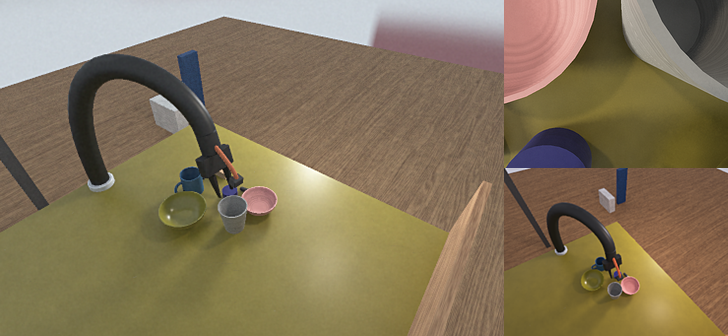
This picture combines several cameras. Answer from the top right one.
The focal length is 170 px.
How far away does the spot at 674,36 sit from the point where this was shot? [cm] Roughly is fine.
Estimated at 13 centimetres.

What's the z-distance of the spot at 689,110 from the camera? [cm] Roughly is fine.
It's 14 centimetres away.

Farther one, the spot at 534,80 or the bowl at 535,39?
The bowl at 535,39, by depth.

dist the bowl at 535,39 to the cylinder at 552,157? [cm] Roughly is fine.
~8 centimetres

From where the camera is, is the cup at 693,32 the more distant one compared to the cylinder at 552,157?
yes

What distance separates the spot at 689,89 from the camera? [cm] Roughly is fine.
Looks like 14 centimetres.

